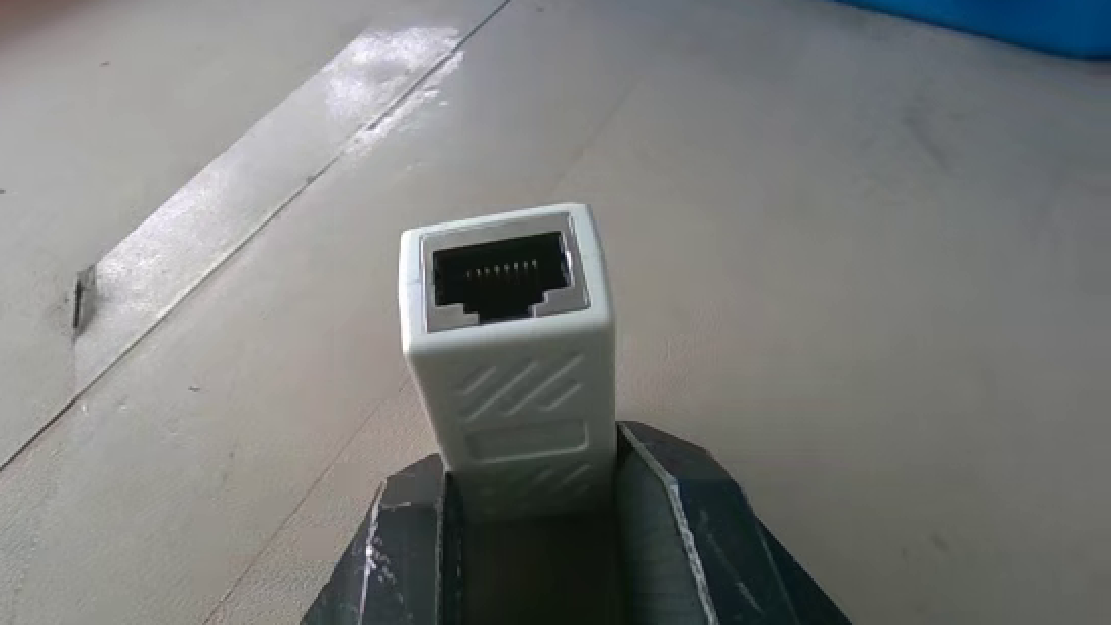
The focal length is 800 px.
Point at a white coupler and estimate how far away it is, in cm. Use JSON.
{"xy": [504, 363], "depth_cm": 8.0}
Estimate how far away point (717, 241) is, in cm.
12.9
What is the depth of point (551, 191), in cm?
14.1
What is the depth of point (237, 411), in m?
0.118
